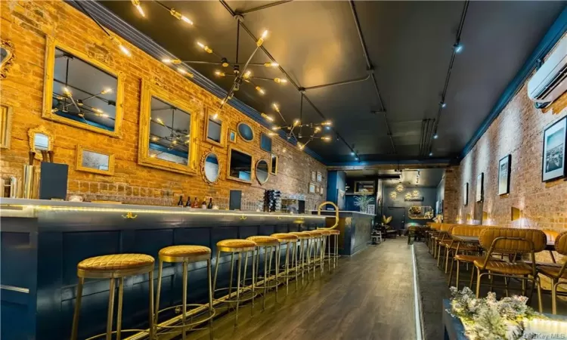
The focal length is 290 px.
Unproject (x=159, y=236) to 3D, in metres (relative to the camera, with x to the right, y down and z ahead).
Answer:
(-1.14, 0.60, 2.65)

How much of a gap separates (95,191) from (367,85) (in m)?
4.74

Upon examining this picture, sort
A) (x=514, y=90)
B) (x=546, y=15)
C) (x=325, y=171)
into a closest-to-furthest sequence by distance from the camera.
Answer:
(x=546, y=15) → (x=514, y=90) → (x=325, y=171)

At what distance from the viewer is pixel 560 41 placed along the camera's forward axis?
3.45 meters

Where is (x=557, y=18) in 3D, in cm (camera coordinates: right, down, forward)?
(331, -183, 351)

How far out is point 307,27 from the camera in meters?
3.85

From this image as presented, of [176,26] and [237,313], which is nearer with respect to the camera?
[237,313]

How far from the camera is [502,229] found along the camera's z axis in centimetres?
263

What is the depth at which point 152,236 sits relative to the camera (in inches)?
102

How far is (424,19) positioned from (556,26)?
1.63 m

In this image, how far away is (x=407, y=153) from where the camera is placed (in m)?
11.4

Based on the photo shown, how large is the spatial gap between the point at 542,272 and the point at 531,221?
2446 mm

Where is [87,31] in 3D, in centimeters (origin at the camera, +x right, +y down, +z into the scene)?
(-228, -161, 338)

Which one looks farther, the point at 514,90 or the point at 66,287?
the point at 514,90

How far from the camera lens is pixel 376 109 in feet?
22.4

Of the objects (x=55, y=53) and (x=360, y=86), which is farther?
(x=360, y=86)

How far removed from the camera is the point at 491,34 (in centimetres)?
386

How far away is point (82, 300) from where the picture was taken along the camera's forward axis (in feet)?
6.59

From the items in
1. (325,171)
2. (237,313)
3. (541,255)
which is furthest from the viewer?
(325,171)

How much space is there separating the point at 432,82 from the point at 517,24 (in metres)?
1.68

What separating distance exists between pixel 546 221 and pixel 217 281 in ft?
14.5

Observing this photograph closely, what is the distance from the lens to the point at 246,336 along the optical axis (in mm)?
2498

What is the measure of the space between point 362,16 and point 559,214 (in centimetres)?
348
